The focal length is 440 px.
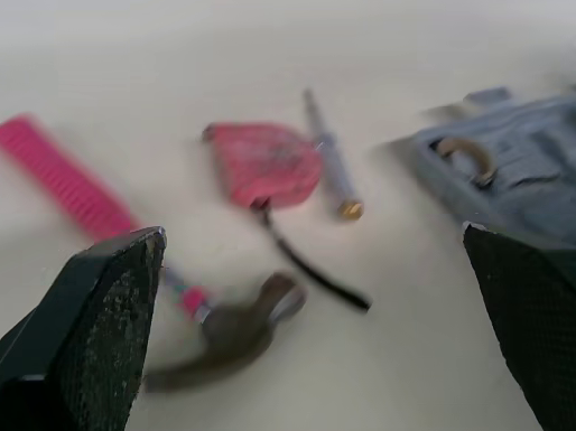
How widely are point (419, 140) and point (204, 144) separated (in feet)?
0.442

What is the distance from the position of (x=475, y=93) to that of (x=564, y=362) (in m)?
0.317

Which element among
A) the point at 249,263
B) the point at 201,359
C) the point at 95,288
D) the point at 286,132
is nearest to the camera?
the point at 95,288

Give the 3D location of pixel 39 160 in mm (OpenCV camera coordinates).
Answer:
(-114, -25, 199)

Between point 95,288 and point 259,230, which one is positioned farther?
point 259,230

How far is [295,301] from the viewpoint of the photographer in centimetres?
18.1

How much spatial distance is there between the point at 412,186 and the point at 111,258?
8.42 inches

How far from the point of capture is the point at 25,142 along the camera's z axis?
0.203m

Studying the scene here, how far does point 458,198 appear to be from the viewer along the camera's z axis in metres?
0.260

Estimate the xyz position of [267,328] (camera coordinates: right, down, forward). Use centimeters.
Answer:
(-0.8, 4.3, 17.0)

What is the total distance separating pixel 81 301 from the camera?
0.210ft

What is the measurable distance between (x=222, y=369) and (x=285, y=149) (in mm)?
124

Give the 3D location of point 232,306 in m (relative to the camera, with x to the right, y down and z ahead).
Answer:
(-0.022, 0.036, 0.179)

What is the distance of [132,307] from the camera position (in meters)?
0.081

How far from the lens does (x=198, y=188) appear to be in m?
0.222

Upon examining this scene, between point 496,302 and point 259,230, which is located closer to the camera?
point 496,302

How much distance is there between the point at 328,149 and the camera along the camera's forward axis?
26.3 centimetres

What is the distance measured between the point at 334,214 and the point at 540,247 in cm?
15.6

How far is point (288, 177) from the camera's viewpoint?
0.229 m

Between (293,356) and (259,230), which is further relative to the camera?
(259,230)

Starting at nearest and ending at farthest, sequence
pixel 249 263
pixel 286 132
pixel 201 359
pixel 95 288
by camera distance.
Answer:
pixel 95 288 < pixel 201 359 < pixel 249 263 < pixel 286 132

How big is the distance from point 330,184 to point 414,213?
0.049 m

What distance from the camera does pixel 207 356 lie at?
6.36 inches
